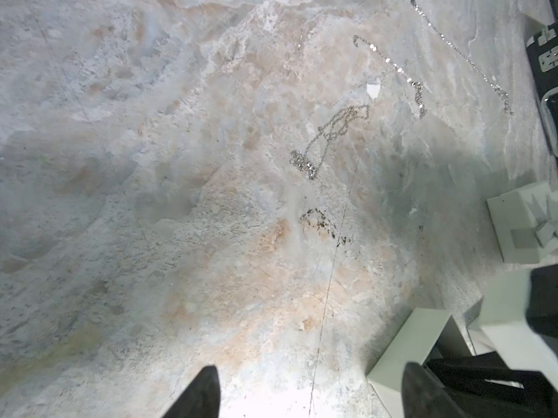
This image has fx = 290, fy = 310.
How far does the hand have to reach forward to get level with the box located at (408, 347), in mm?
87 mm.
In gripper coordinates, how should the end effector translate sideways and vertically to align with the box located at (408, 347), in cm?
Right: 7.3 cm / down: 9.6 cm.
